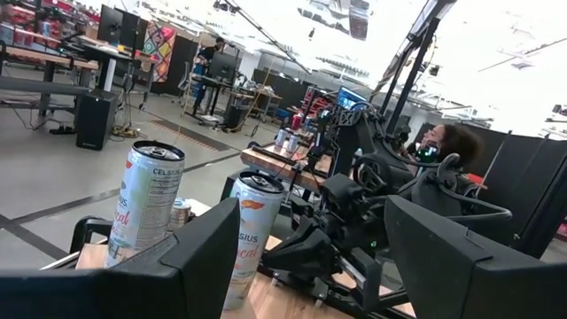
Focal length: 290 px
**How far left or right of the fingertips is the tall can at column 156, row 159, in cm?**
left: 13.9 cm

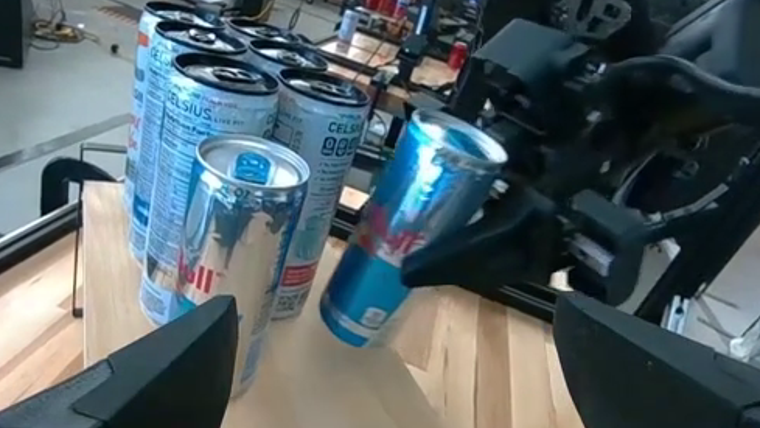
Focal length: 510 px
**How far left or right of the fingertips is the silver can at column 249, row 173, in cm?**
left: 5.6 cm

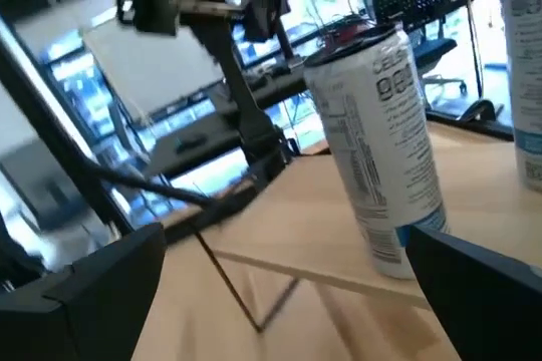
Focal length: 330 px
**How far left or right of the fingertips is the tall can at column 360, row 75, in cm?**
right: 3.7 cm

